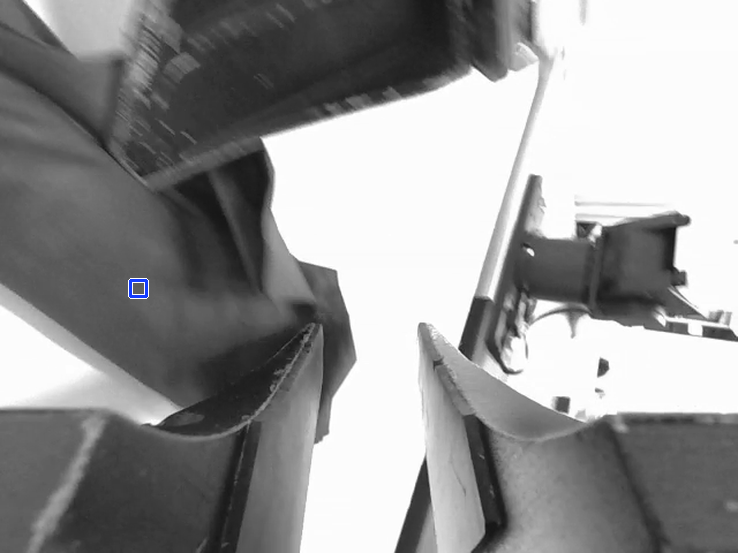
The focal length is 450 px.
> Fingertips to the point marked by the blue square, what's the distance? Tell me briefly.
Close to 0.07 metres.
